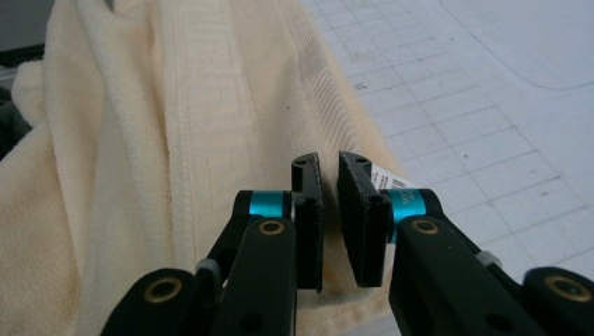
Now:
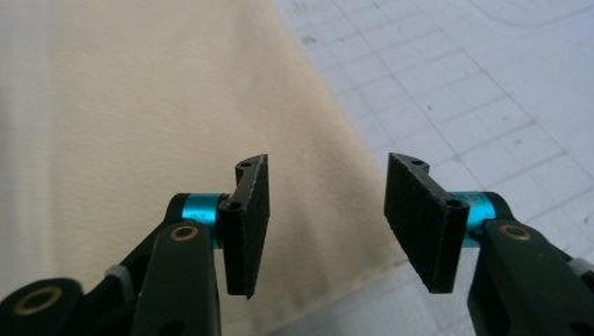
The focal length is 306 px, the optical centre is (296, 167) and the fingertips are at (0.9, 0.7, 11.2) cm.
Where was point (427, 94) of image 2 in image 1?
[464, 144]
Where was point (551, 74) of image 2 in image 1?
[575, 135]
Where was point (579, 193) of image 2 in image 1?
out of view
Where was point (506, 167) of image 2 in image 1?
[533, 215]
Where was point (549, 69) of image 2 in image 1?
[574, 130]
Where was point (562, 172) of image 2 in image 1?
[583, 225]
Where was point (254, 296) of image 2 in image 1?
[321, 299]
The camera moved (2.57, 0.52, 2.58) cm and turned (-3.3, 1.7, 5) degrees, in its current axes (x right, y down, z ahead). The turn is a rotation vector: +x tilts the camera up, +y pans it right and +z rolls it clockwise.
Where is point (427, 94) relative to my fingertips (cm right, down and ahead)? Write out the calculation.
In image 1: (464, 144)
Lens distortion: small
Without the rotation = (464, 144) rotated by (3.3, -1.7, -5) degrees = (450, 113)
Disparity in x = 450 - 427 = 23 px
Pixels from centre = 450 - 296 = 154 px
Depth = (focal length * move right - pixels from centre * move ahead) / disparity = (306 * 2.57 - 154 * 2.58) / 23 = (786.42 - 397.32) / 23 = 389.1 / 23 = 16.9 cm
Right of the camera = (x - centre x) * depth / focal length = (427 - 296) * 16.9 / 306 = 7.2 cm
Down from the camera = (y - centre y) * depth / focal length = (94 - 167) * 16.9 / 306 = -4.0 cm
From the fingertips = (right, down, depth) - fingertips = (7.2, -4.0, 16.9) - (0.9, 0.7, 11.2) = (6.3, -4.7, 5.7) cm
Is that point where the fingertips would close? no
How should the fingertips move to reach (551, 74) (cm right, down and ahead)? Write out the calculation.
In image 1: (575, 135)
Lens distortion: small
Without the rotation = (575, 135) rotated by (3.3, -1.7, -5) degrees = (557, 95)
Disparity in y = 95 - 74 = 21 px
Pixels from centre = 95 - 167 = -72 px
Depth = (focal length * move down - pixels from centre * move ahead) / disparity = (306 * 0.52 - (-72) * 2.58) / 21 = (159.12 - (-185.76)) / 21 = 344.88 / 21 = 16.4 cm
Right of the camera = (x - centre x) * depth / focal length = (551 - 296) * 16.4 / 306 = 13.7 cm
Down from the camera = (y - centre y) * depth / focal length = (74 - 167) * 16.4 / 306 = -5.0 cm
From the fingertips = (right, down, depth) - fingertips = (13.7, -5.0, 16.4) - (0.9, 0.7, 11.2) = (12.8, -5.7, 5.2) cm
Is that point where the fingertips would close? no
